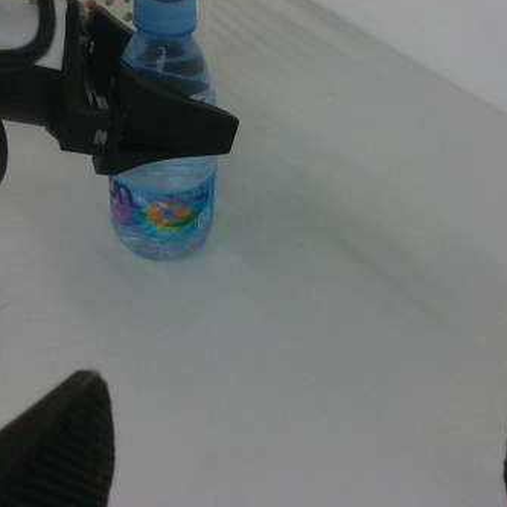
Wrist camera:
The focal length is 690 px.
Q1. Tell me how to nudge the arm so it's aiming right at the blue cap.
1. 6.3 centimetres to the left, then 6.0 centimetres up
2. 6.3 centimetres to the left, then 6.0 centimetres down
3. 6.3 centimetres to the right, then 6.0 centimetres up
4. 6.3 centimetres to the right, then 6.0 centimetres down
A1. 1. 6.3 centimetres to the left, then 6.0 centimetres up

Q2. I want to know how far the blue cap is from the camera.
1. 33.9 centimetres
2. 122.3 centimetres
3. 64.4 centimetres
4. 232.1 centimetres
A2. 1. 33.9 centimetres

